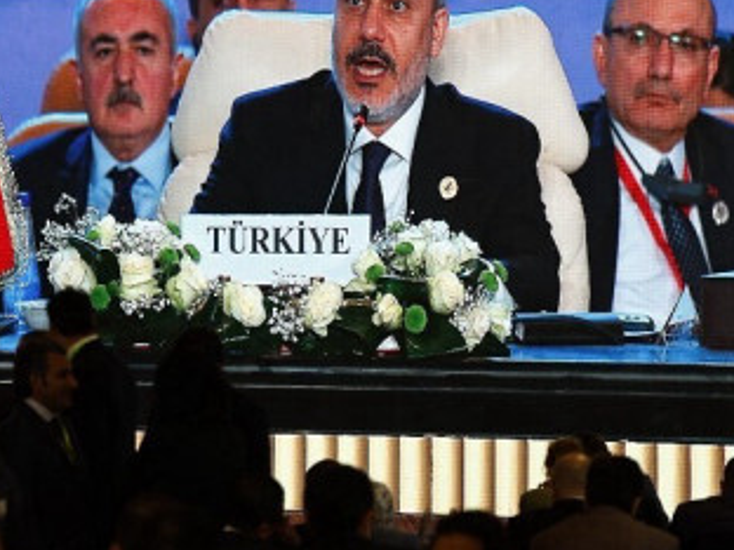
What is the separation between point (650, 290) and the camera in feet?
65.2

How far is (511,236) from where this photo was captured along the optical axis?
20.1 metres

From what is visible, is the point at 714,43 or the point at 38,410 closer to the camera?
the point at 38,410

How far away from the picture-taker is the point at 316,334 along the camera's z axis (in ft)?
62.5

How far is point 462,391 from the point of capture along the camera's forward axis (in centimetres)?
1912

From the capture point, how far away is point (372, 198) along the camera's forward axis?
799 inches

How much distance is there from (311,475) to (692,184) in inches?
346

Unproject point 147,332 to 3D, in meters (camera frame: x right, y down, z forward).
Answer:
(-0.93, 0.24, 18.98)

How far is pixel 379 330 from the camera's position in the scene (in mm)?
18781

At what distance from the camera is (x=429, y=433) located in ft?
63.1

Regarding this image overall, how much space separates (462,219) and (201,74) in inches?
60.9

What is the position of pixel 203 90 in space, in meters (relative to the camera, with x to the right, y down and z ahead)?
(-0.76, -0.86, 20.78)

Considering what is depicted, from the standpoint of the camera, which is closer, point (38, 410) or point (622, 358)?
point (38, 410)

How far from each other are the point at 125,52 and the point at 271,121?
93 centimetres

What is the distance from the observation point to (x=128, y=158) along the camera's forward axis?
68.4ft

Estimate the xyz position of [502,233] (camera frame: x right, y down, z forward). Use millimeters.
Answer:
(606, -185, 20089)

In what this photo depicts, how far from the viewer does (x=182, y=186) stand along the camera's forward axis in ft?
67.7

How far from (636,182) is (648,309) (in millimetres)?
588

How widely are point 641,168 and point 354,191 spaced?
132cm

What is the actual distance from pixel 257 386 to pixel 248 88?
6.38ft

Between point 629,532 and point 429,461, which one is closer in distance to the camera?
point 629,532
